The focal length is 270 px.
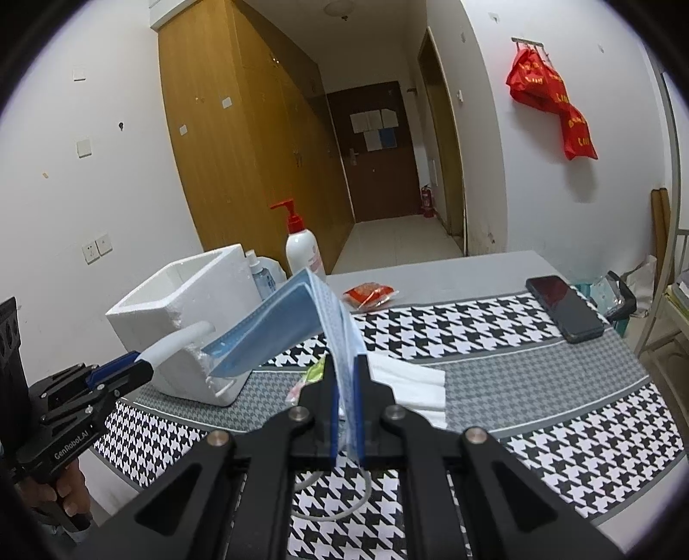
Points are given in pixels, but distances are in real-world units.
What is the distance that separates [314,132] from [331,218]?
0.95 m

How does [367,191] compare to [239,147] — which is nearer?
[239,147]

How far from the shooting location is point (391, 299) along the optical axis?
44.6cm

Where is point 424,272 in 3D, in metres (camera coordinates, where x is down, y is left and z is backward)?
(-0.042, -0.157, -0.504)

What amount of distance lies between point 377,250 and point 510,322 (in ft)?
8.16

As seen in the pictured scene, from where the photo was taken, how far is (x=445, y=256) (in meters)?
2.27

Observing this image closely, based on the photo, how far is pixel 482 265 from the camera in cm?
47.5

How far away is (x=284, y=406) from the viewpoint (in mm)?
289

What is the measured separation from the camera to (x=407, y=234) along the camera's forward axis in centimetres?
299.6

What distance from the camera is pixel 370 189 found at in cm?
360.0

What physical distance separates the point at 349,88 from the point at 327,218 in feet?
7.11

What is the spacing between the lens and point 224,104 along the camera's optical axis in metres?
1.10

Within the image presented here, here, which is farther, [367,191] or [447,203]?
[367,191]

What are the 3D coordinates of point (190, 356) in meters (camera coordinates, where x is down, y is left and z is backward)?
(0.071, 0.173, -0.254)

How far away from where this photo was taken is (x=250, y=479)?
47mm

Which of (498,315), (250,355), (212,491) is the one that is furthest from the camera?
(498,315)

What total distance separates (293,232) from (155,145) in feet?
5.00
